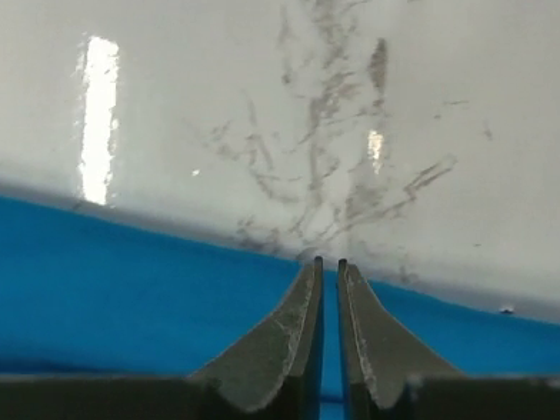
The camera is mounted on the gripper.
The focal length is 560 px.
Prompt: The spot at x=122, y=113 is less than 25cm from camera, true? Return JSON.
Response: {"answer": true}

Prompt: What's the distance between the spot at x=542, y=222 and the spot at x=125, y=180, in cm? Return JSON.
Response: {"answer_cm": 13.4}

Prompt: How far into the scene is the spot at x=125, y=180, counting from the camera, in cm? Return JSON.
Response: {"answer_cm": 17.7}

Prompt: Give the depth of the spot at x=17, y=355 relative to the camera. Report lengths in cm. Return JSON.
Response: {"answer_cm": 18.6}

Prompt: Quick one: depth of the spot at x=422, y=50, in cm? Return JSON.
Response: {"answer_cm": 16.0}

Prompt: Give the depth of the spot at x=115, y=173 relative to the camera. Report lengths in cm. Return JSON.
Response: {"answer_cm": 17.6}

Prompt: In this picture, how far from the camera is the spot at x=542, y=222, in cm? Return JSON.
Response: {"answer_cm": 17.6}

